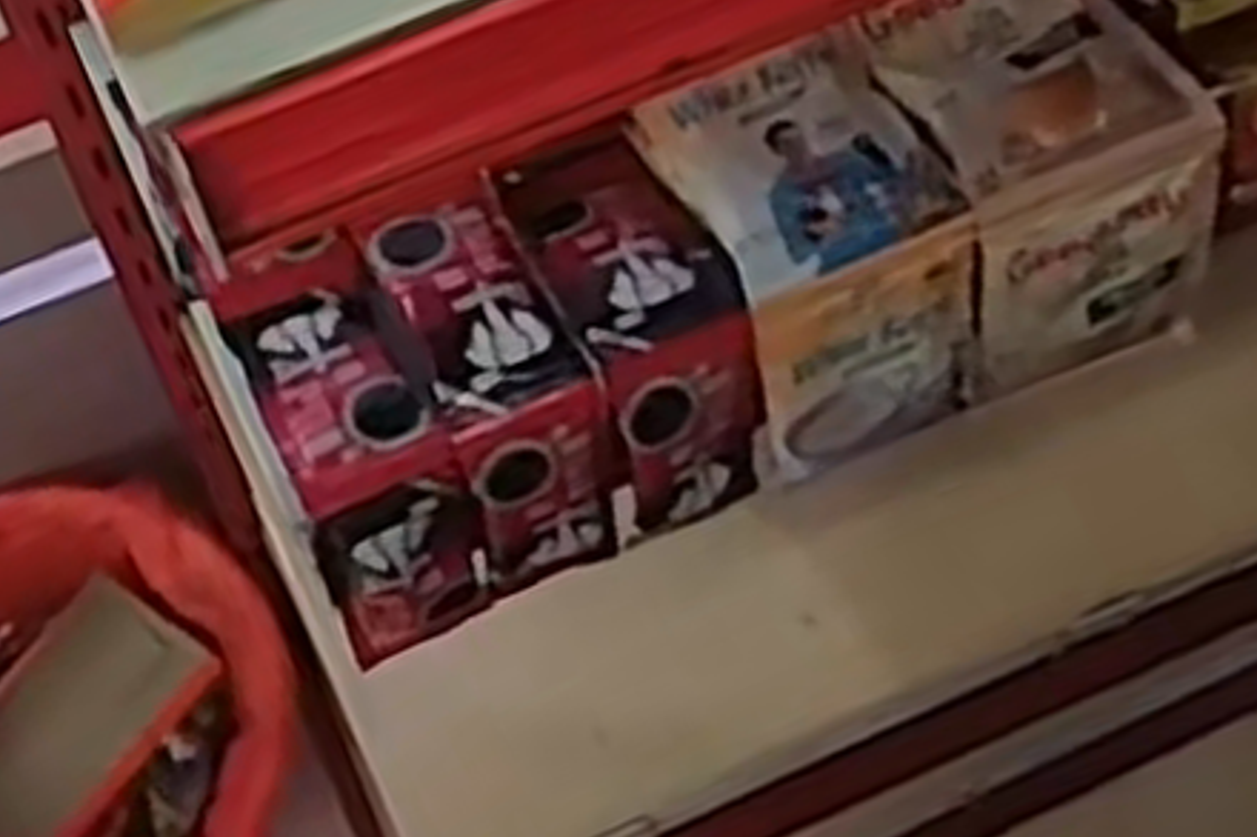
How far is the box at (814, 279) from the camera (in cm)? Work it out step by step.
Edges: (753, 58), (913, 431)
Real size ≈ 14.3 cm
Size in the image = √((913 − 753)² + (431 − 58)²) = 406 px
Focal length ≈ 1920 px
Distance = focal length × real size ÷ size in the image = 1920 × 14.3 ÷ 406 = 67.6 cm
